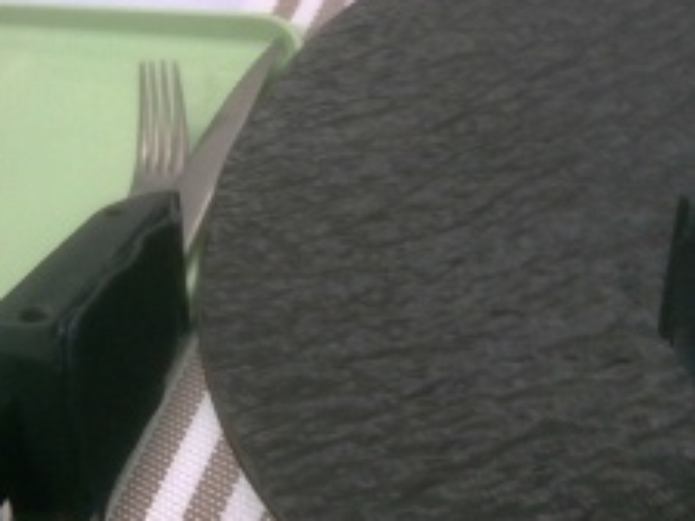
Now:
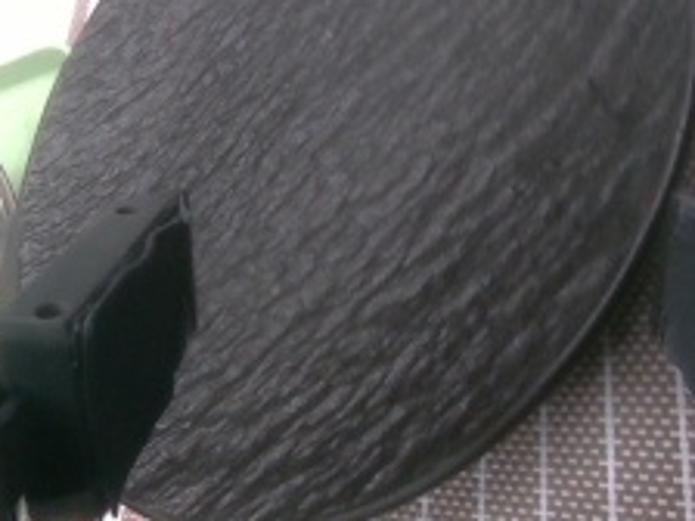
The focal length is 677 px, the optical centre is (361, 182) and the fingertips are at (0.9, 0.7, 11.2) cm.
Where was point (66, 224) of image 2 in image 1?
[266, 217]
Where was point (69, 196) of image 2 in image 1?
[274, 188]
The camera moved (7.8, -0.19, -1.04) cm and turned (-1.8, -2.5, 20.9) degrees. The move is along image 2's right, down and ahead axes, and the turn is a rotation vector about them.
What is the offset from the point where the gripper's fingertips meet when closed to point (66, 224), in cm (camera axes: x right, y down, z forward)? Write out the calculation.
Match in image 1: (266, 217)
Lens distortion: small
With the camera's turn undone = (266, 217) rotated by (1.8, 2.5, -20.9) degrees = (310, 222)
Shift in x = 310 − 66 = 244 px
Pixels from centre = 310 − 361 = -51 px
Depth = (focal length × move right − pixels from centre × move ahead) / shift = (677 × 7.8 − (-51) × (-1.04)) / 244 = (5280.6 − 53.04) / 244 = 5227.56 / 244 = 21.4 cm
Right of the camera = (x − centre x) × depth / focal length = (66 − 361) × 21.4 / 677 = -9.3 cm
Down from the camera = (y − centre y) × depth / focal length = (224 − 182) × 21.4 / 677 = 1.3 cm
Offset = (right, down, depth) − fingertips = (-9.3, 1.3, 21.4) − (0.9, 0.7, 11.2) = (-10.2, 0.6, 10.2) cm
Would closing now pinch that exact spot? no
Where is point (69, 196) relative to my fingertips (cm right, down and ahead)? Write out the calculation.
Match in image 1: (274, 188)
Lens distortion: small
With the camera's turn undone = (274, 188) rotated by (1.8, 2.5, -20.9) degrees = (307, 192)
Shift in x = 307 − 69 = 238 px
Pixels from centre = 307 − 361 = -54 px
Depth = (focal length × move right − pixels from centre × move ahead) / shift = (677 × 7.8 − (-54) × (-1.04)) / 238 = (5280.6 − 56.16) / 238 = 5224.44 / 238 = 22.0 cm
Right of the camera = (x − centre x) × depth / focal length = (69 − 361) × 22.0 / 677 = -9.5 cm
Down from the camera = (y − centre y) × depth / focal length = (196 − 182) × 22.0 / 677 = 0.5 cm
Offset = (right, down, depth) − fingertips = (-9.5, 0.5, 22.0) − (0.9, 0.7, 11.2) = (-10.4, -0.2, 10.8) cm
Would closing now pinch that exact spot? no
